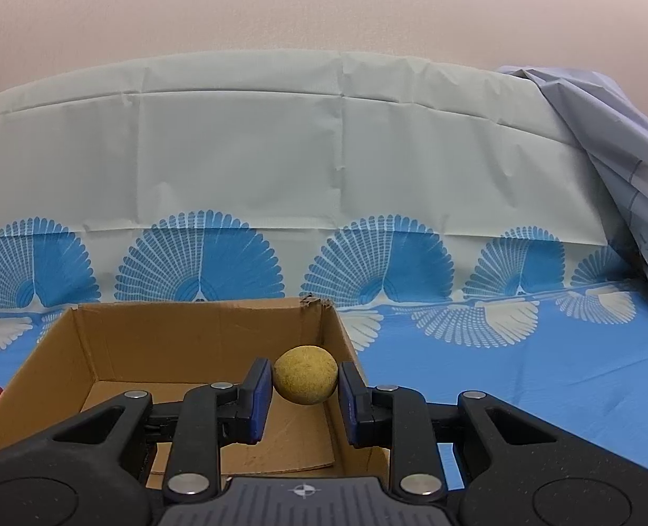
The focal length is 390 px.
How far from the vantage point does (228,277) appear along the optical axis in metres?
0.613

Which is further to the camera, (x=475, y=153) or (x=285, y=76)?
(x=475, y=153)

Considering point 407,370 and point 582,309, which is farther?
point 582,309

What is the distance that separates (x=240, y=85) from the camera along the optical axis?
57.3 centimetres

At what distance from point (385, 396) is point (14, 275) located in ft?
2.274

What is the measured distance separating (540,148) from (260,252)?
0.588 m

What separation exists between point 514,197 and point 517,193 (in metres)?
0.011

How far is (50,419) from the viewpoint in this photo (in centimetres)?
28.4

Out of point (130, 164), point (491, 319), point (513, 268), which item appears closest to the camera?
point (130, 164)

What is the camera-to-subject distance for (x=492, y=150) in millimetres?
668

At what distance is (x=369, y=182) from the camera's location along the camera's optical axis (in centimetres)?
63.5

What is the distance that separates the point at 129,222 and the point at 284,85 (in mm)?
329

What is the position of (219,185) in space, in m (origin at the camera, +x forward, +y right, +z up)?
(0.588, -0.161, 0.121)

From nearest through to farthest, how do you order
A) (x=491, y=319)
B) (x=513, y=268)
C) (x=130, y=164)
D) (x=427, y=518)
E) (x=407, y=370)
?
1. (x=427, y=518)
2. (x=407, y=370)
3. (x=130, y=164)
4. (x=491, y=319)
5. (x=513, y=268)

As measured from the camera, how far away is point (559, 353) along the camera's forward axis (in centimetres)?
51.9

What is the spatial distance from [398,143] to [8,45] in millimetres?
863

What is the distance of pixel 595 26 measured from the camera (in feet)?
2.567

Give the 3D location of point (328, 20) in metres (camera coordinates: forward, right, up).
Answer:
(0.690, 0.015, 0.492)

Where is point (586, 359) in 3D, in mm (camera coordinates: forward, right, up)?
(502, 412, -146)

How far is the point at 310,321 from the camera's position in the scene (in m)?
0.406

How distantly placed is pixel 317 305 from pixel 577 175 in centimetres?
68.0

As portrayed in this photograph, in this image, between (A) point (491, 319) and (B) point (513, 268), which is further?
(B) point (513, 268)

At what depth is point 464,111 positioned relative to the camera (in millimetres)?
651
